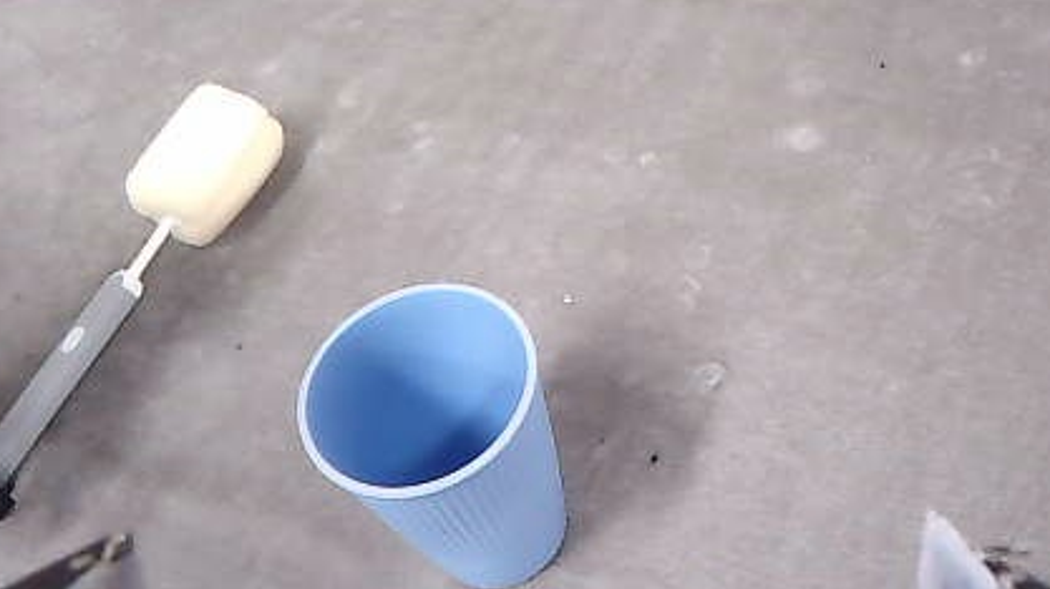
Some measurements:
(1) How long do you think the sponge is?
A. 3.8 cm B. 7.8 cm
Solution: B
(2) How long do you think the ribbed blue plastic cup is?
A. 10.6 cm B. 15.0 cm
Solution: A
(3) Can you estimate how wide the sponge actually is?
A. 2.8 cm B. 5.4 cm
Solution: B
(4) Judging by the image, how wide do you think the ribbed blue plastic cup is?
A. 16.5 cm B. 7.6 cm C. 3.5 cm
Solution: B
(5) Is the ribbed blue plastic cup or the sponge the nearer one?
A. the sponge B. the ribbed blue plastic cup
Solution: B
